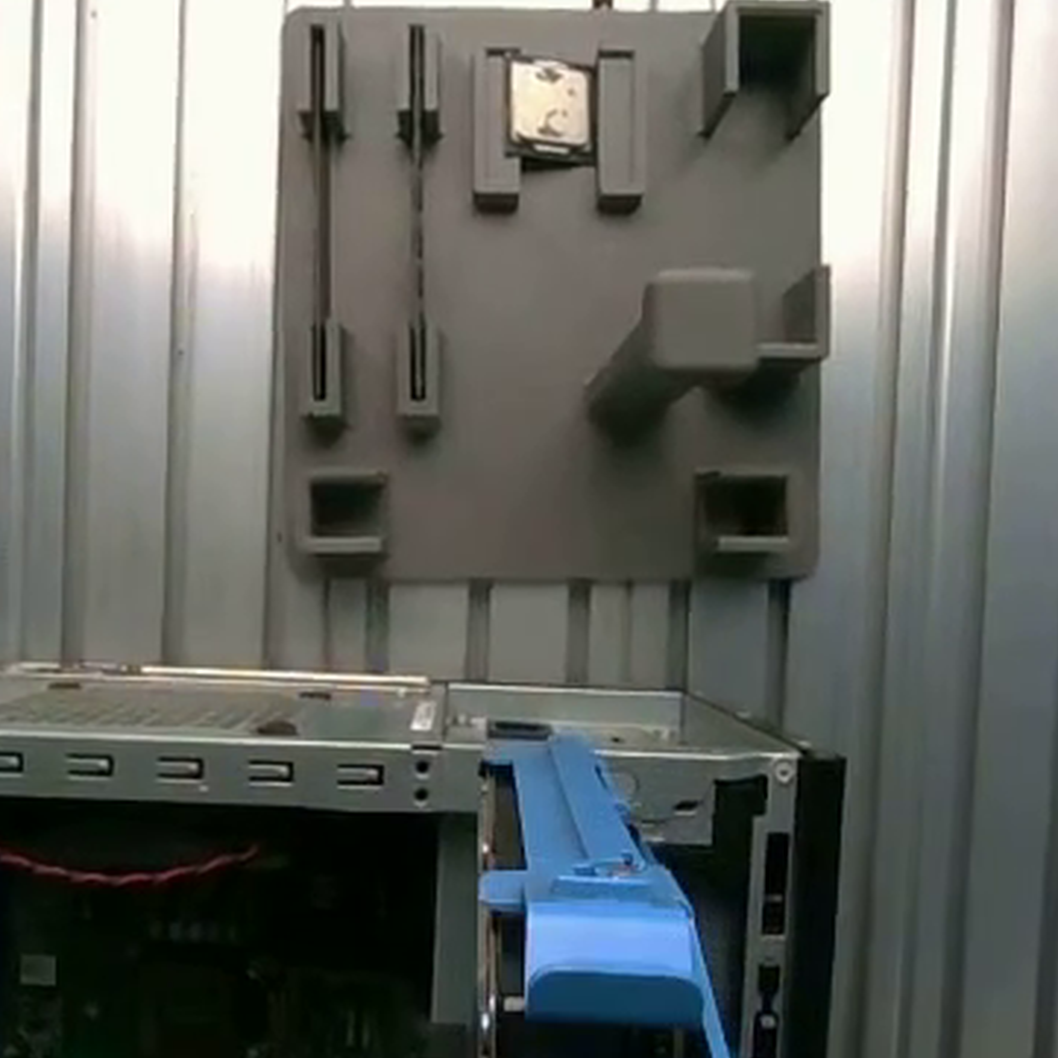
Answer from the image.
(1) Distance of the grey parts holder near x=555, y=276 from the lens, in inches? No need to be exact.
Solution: I'd estimate 17 in.
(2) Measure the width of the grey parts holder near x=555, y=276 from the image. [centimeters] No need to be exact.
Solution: Looks like 20 cm.
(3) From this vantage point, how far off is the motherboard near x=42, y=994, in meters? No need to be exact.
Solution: 0.44 m or so.
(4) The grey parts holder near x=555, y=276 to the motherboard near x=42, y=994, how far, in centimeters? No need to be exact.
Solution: Looks like 34 cm.
